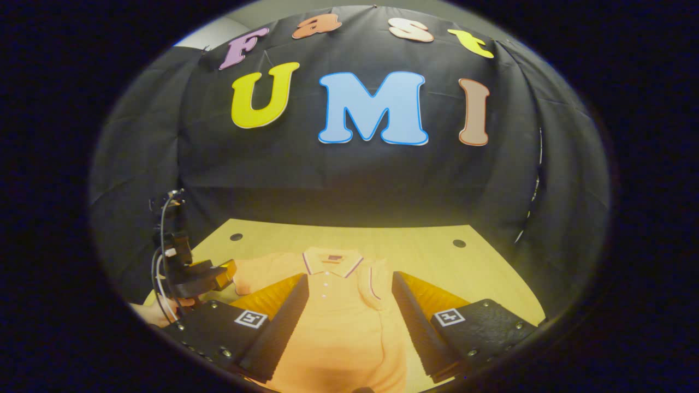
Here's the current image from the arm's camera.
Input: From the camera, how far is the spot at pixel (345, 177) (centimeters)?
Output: 57.5 cm, roughly.
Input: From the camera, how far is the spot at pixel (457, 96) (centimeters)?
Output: 40.1 cm, roughly.
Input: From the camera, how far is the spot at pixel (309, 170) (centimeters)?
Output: 57.0 cm, roughly.
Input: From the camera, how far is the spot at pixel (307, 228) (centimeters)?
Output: 64.1 cm, roughly.
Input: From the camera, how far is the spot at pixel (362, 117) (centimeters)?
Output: 48.5 cm, roughly.
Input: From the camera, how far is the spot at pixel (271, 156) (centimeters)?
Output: 55.7 cm, roughly.
